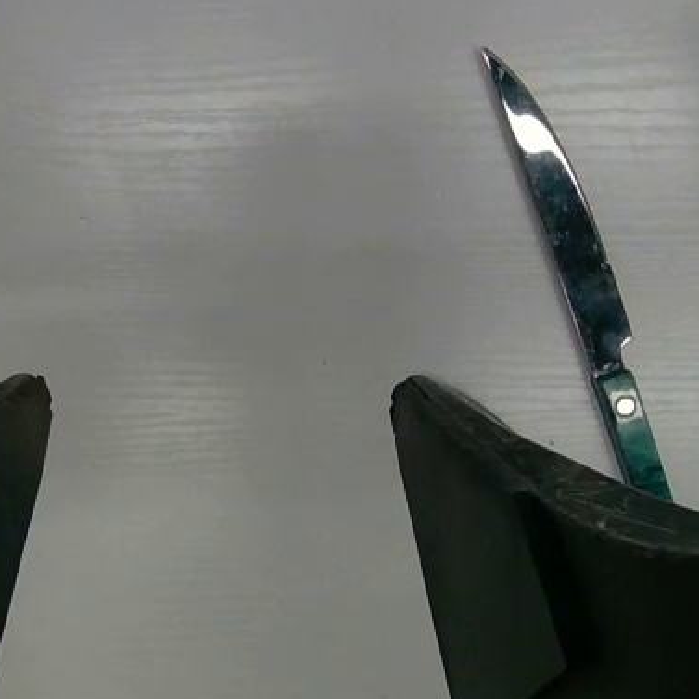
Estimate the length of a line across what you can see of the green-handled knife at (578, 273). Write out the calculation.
Real span ≈ 1.8 cm
Edges: (558, 280), (609, 263)
Span in the image = √((609 - 558)² + (280 - 263)²) = 54 px
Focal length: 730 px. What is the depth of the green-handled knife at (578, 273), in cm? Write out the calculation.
Depth = focal length · real span / span in the image = 730 · 1.8 / 54 = 24.3 cm
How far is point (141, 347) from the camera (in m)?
0.26
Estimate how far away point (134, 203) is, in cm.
25.0
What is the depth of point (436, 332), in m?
0.26
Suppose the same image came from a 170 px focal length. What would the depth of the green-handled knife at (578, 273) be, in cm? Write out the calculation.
Depth = focal length · real span / span in the image = 170 · 1.8 / 54 = 5.7 cm
